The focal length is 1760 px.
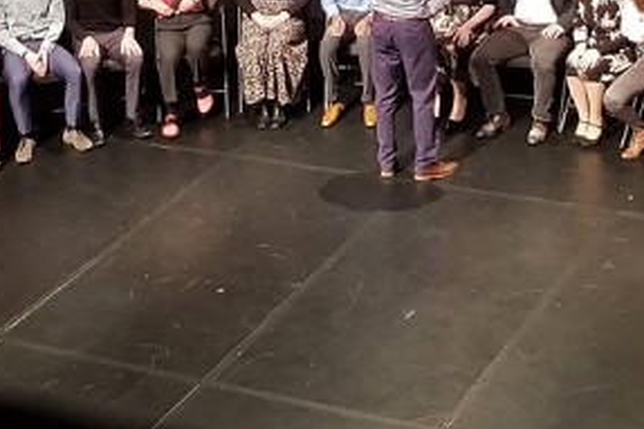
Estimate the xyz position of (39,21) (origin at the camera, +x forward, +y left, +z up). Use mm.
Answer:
(8038, 1296, 884)

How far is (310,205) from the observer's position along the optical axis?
736 centimetres

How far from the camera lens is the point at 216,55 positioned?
27.3 ft

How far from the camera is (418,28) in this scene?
7.22 metres

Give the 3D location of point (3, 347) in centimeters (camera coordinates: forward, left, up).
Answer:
(638, 115, -48)

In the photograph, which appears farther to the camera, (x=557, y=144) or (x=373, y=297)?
(x=557, y=144)

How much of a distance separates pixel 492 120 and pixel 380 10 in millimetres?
986

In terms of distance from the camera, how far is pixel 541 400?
5.84 meters

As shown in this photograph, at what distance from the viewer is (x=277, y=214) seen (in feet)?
23.9

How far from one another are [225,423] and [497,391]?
913 millimetres

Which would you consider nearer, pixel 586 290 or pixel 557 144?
pixel 586 290

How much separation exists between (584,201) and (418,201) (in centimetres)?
69

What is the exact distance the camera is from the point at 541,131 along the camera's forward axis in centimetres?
785

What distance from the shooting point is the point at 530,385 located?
593 centimetres

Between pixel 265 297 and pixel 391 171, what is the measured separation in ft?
3.97

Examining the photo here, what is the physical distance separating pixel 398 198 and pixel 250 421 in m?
1.81

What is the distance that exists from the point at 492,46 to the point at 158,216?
173 cm

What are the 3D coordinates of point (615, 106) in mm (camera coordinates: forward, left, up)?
(7560, -1268, 464)

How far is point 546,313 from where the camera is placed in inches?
251

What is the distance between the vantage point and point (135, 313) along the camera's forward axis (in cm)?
656

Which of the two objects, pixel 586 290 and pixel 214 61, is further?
pixel 214 61
